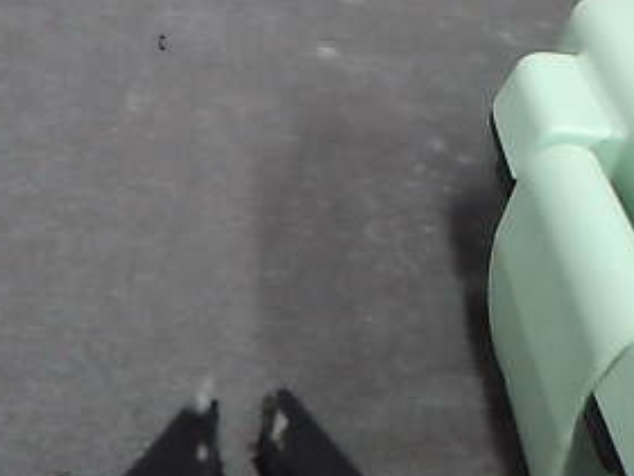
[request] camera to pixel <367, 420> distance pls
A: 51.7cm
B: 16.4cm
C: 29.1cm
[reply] C: 29.1cm
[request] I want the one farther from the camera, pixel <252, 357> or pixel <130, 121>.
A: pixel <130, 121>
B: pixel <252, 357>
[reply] A: pixel <130, 121>
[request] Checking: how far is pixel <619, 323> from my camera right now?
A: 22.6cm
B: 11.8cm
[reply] A: 22.6cm
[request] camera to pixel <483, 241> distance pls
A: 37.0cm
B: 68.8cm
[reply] A: 37.0cm
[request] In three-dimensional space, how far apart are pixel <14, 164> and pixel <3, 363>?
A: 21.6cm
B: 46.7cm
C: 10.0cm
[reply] C: 10.0cm
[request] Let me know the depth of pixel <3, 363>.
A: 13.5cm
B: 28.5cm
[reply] B: 28.5cm
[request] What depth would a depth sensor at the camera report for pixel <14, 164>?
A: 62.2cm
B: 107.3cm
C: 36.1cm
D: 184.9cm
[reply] C: 36.1cm
